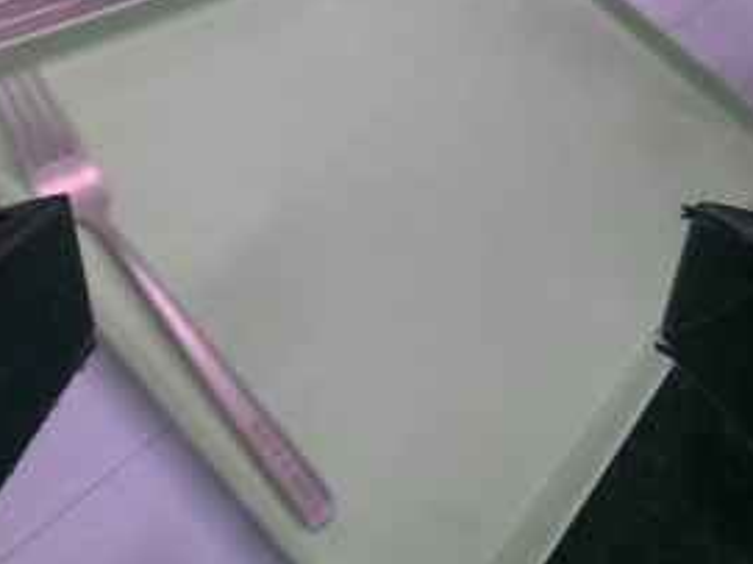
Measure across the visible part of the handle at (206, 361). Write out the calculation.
True size ≈ 12.9 cm
Edges: (101, 221), (326, 521)
Size in the image = √((326 - 101)² + (521 - 221)²) = 375 px
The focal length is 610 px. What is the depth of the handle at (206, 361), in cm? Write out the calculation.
Depth = focal length × true size / size in the image = 610 × 12.9 / 375 = 21.0 cm
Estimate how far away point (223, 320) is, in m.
0.21
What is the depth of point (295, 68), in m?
0.28
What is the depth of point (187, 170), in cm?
23.7
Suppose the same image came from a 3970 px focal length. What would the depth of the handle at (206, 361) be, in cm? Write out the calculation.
Depth = focal length × true size / size in the image = 3970 × 12.9 / 375 = 136.6 cm
